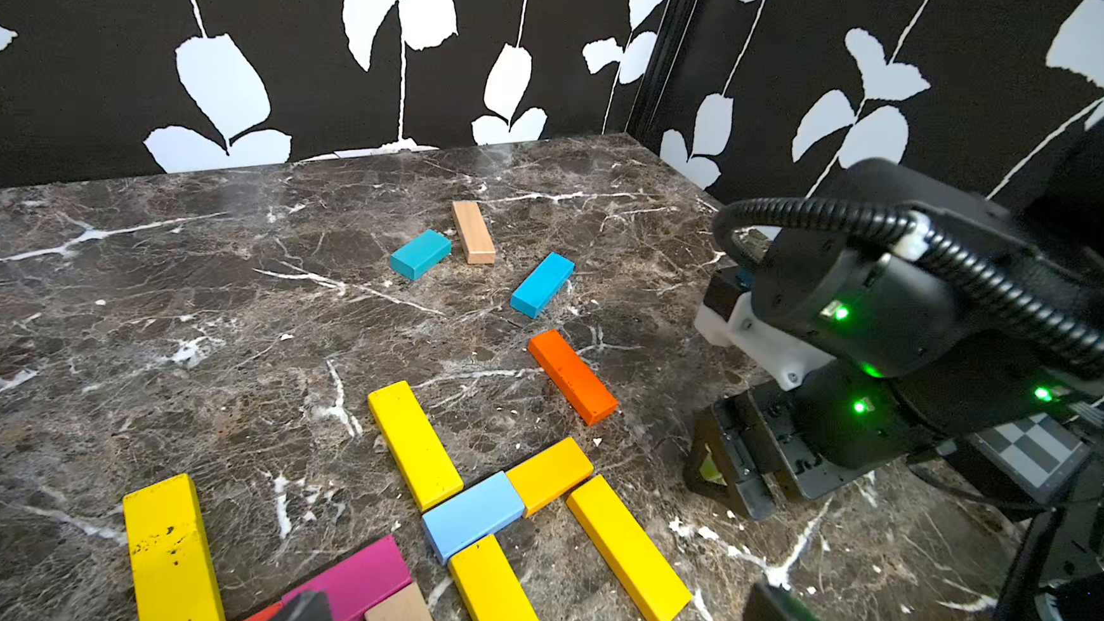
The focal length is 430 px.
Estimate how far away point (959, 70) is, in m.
0.49
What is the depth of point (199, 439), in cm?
27.7
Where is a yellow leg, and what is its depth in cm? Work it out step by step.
Pixel: (629, 550)
Edge pixels: (609, 566), (650, 538)
Span in pixels = sqrt((650 - 609)^2 + (566 - 538)^2) = 50 px
Actual span: about 3.3 cm
Depth = focal length * actual span / span in pixels = 430 * 3.3 / 50 = 28.4 cm
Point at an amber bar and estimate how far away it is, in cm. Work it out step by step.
Pixel: (550, 474)
Edge pixels: (538, 455), (561, 496)
Span in pixels = sqrt((561 - 538)^2 + (496 - 455)^2) = 47 px
Actual span: about 3.1 cm
Depth = focal length * actual span / span in pixels = 430 * 3.1 / 47 = 28.4 cm
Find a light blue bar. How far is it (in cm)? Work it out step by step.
Pixel: (474, 515)
Edge pixels: (431, 541), (514, 489)
Span in pixels = sqrt((514 - 431)^2 + (541 - 489)^2) = 98 px
Actual span: about 6.0 cm
Depth = focal length * actual span / span in pixels = 430 * 6.0 / 98 = 26.3 cm
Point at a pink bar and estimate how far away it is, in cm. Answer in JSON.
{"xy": [356, 581], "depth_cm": 23.3}
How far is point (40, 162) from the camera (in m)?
0.41
